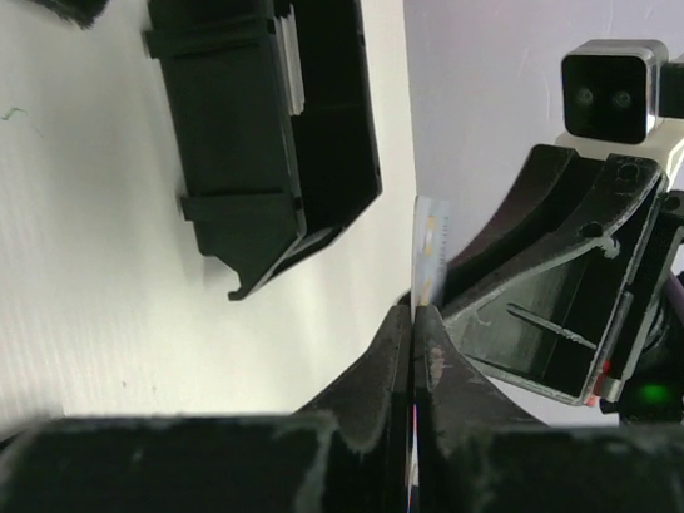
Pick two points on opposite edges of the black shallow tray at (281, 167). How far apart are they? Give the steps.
True span ≈ 13.1 cm
Edges: (177, 140), (370, 98)
Span in the image = √((370 - 177)² + (140 - 98)²) = 198 px
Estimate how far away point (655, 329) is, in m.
0.260
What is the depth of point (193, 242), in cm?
32.1
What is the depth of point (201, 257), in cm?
32.8
